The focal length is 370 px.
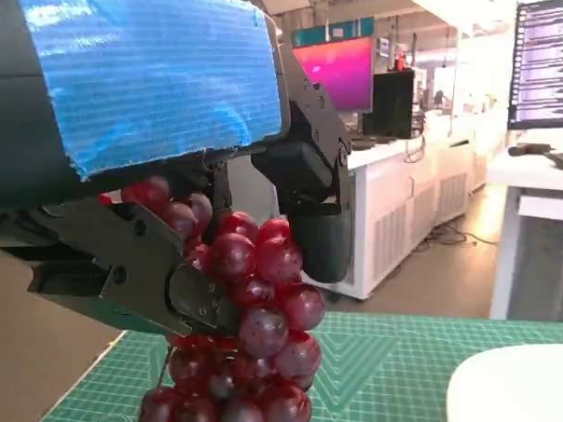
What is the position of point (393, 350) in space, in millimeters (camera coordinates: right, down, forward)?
(110, 136, 354)

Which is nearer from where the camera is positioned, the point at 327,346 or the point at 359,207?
the point at 327,346

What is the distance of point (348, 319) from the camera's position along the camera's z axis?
413 millimetres

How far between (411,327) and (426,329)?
0.015 meters

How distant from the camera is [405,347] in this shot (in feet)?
1.175

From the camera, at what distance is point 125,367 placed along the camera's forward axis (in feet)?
1.112

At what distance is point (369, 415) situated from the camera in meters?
0.278

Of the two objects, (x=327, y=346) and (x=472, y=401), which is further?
(x=327, y=346)

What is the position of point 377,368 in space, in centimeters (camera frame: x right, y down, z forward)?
(8.7, 14.3, 32.9)

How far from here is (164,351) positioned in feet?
1.184

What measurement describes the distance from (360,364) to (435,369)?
0.067m

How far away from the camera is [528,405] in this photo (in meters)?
0.250

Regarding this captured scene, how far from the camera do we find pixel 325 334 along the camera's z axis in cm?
38.4

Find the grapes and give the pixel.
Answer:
(242,328)

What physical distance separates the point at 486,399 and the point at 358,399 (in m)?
0.096

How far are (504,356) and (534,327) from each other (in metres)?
0.163

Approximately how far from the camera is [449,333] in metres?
0.376
